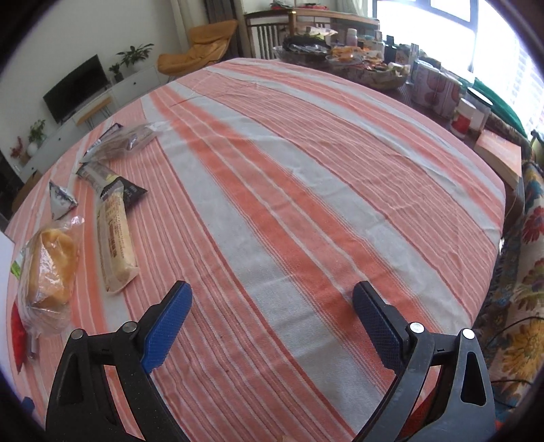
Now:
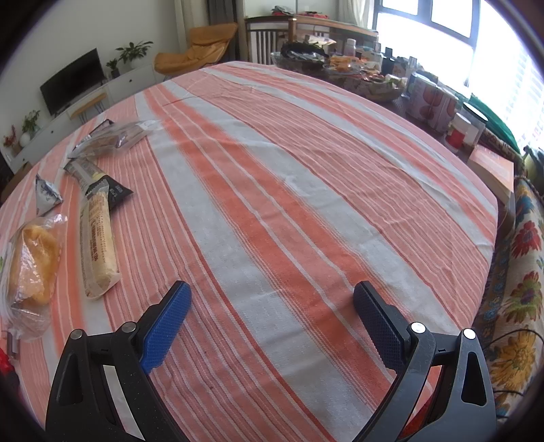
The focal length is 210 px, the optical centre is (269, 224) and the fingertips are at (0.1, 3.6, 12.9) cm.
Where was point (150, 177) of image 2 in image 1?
[162, 176]
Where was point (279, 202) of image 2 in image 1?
[287, 193]
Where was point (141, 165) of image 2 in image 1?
[153, 165]
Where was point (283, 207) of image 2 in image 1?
[292, 197]
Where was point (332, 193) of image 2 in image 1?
[338, 182]
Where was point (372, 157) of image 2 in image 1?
[377, 146]
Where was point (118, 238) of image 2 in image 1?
[135, 235]
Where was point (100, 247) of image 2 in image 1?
[118, 244]
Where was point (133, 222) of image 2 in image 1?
[149, 219]
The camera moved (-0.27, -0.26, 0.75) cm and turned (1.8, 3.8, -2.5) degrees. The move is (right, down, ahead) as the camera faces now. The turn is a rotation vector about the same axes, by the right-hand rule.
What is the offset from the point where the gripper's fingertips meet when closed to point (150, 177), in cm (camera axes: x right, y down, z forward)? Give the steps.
Same point in image 1: (162, 176)
Lens distortion: too large to triangulate
Depth: about 17.3 cm
Right of the camera: about -11.4 cm
Down from the camera: about -4.5 cm
Offset = (right, down, depth) - fingertips = (-11.4, -4.5, 17.3) - (0.1, 3.6, 12.9) = (-11.5, -8.1, 4.4) cm
Between the fingers? no
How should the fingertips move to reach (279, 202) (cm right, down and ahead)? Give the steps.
Same point in image 1: (287, 193)
Lens distortion: small
Corrected for the turn = (287, 193) rotated by (-1.8, -3.8, 2.5) degrees = (274, 200)
Disparity in x = 274 - 279 = -5 px, too small to triangulate
Depth: about 15.0 cm
Right of the camera = (x - centre x) * depth / focal length = (279 - 269) * 15.0 / 210 = 0.7 cm
Down from the camera = (y - centre y) * depth / focal length = (202 - 224) * 15.0 / 210 = -1.6 cm
Offset = (right, down, depth) - fingertips = (0.7, -1.6, 15.0) - (0.1, 3.6, 12.9) = (0.6, -5.2, 2.1) cm
Between the fingers? no
